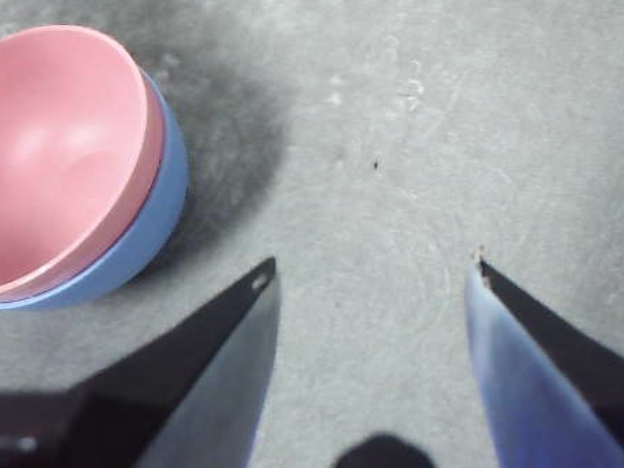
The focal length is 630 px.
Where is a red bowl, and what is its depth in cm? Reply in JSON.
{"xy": [30, 155], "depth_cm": 38.2}
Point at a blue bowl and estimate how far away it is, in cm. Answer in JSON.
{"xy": [141, 229], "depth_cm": 29.6}
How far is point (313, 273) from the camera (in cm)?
35.2
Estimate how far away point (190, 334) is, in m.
0.094
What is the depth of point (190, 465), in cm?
8.2
